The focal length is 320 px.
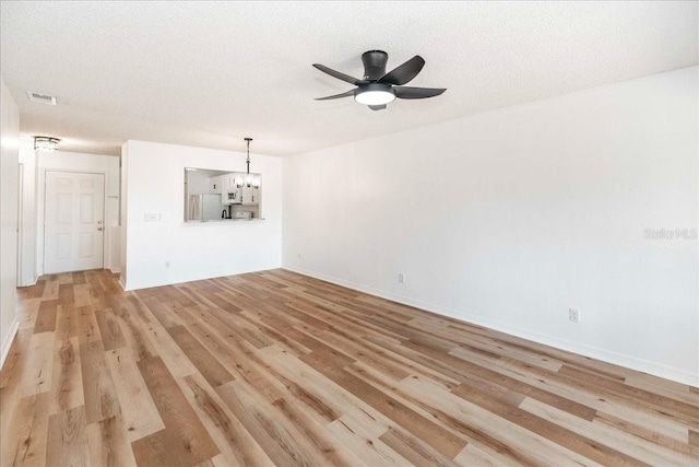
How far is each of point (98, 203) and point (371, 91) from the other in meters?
6.98

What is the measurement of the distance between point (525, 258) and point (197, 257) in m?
5.36

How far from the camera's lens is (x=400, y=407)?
2.22 metres

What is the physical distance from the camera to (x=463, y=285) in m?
3.95

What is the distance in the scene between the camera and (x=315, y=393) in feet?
7.85

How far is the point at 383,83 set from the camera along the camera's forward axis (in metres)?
2.26

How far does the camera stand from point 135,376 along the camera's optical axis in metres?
2.57

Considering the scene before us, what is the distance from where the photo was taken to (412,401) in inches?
89.9

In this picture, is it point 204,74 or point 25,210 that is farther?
point 25,210

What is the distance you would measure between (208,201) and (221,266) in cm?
127

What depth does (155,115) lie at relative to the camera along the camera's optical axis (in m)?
3.79

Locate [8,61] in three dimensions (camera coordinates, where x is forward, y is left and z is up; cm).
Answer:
(243, 257, 129)

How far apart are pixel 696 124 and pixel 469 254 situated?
2.16 m

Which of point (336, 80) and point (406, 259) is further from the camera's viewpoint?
point (406, 259)

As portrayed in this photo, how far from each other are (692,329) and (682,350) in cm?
19

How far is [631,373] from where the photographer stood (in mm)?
2701

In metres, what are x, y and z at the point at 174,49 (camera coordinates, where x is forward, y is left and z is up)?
(2.26, 1.23, 1.29)

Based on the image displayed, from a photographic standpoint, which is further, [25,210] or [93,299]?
[25,210]

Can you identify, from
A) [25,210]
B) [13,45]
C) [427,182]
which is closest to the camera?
[13,45]

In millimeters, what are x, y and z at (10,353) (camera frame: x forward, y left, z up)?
(2891, 3047, -1079)

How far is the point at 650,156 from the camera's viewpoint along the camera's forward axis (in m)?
2.67

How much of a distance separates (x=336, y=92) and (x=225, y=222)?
4.19 m

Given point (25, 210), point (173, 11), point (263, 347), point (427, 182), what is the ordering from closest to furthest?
point (173, 11), point (263, 347), point (427, 182), point (25, 210)
